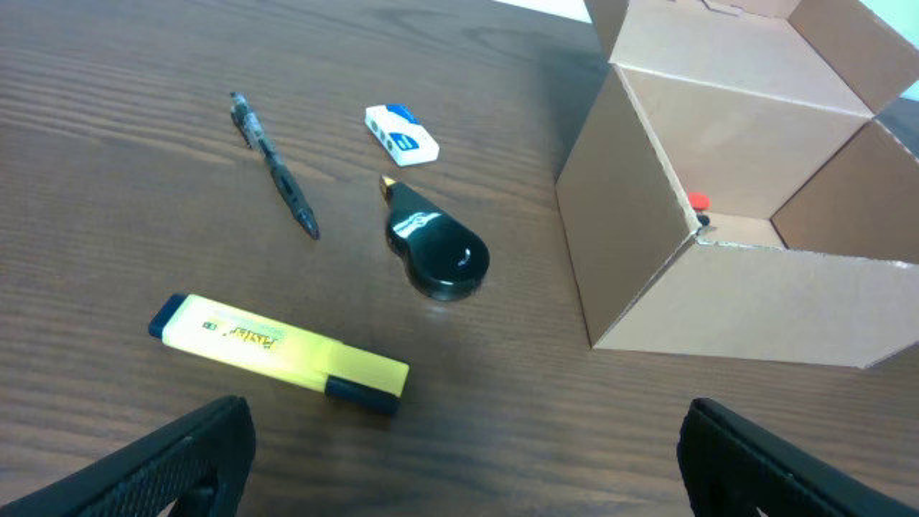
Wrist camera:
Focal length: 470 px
Q1. How long is the highlighter at 198,325 physically? (Unit: cm) Digits only.
A1. 11.5

Q2. For my lab report, what is the width of the highlighter at 198,325? (Unit: cm) Digits only.
A2. 2.3

Q3. Give me the depth of the eraser at 407,141. (Unit: cm) Digits only.
A3. 31.5

Q4. Which is nearest the camera out of the highlighter at 198,325 and the pen at 240,112?
A4. highlighter

